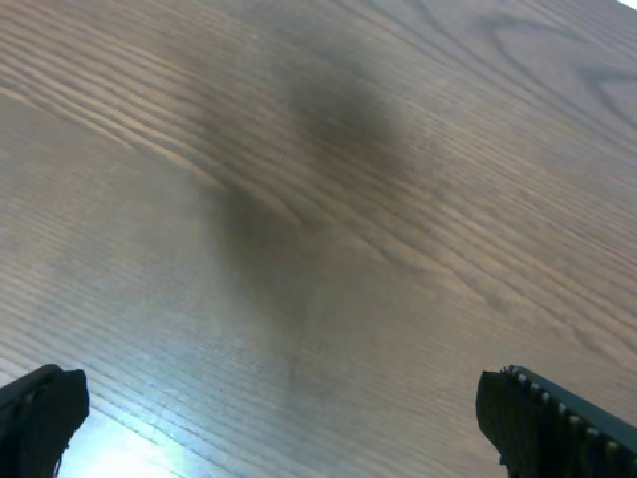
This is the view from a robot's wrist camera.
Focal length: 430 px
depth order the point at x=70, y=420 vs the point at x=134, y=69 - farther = point at x=134, y=69
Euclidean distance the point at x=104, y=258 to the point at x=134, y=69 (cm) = 15.4
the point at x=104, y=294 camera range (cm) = 29.4
